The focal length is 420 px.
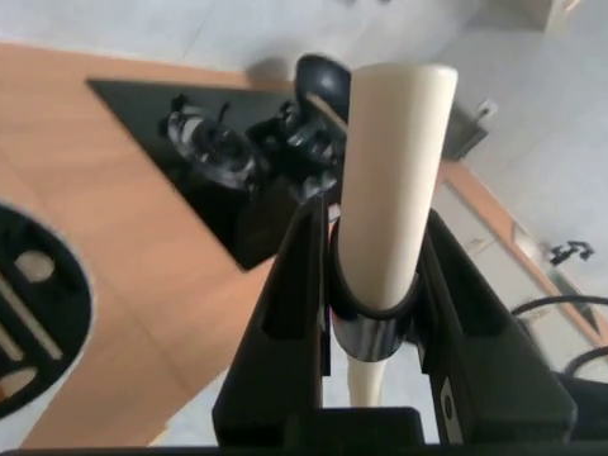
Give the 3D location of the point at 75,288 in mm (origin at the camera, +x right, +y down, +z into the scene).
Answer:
(-134, 36, 252)

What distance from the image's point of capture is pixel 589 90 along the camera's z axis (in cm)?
161.8

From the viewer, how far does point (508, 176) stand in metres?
1.89

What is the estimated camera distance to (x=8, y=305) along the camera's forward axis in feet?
0.74

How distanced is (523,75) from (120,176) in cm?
174.5

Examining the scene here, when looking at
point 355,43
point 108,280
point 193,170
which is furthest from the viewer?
point 355,43

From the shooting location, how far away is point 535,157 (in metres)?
1.80

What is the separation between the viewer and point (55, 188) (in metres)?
0.54

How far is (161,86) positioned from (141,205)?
34.1cm

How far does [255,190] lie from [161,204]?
0.707 feet

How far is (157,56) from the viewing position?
34.84 inches

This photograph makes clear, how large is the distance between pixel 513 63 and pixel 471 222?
0.71 m

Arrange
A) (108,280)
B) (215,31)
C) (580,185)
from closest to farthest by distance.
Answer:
(108,280)
(215,31)
(580,185)

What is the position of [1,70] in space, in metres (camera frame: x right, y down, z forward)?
(-0.432, -0.226, 0.626)

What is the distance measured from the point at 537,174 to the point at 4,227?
2.01 meters

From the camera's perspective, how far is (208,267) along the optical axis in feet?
2.04

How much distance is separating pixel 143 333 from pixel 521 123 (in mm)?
1841

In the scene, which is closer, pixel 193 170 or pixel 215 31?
pixel 193 170

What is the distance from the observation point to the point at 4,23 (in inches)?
25.93

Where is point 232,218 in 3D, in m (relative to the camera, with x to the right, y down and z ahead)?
(-0.122, -0.016, 0.727)

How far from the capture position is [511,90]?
1776 mm

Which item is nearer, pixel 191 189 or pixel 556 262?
pixel 191 189

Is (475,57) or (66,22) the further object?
(475,57)
